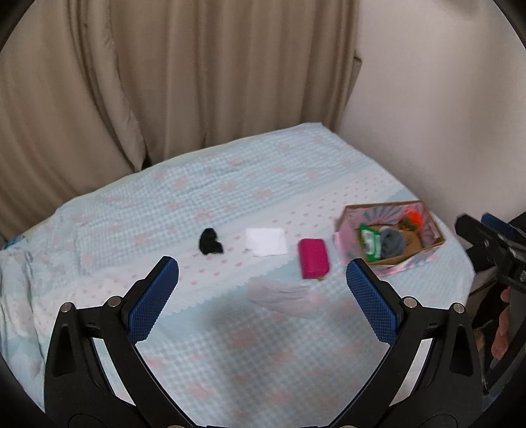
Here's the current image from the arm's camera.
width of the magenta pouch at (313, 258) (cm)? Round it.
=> 8
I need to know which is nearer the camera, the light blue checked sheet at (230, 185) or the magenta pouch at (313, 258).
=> magenta pouch
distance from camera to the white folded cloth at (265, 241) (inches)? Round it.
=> 21
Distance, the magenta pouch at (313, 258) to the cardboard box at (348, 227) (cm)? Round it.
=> 12
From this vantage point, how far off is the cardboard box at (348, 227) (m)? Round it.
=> 0.49
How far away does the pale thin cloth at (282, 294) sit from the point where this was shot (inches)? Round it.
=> 18
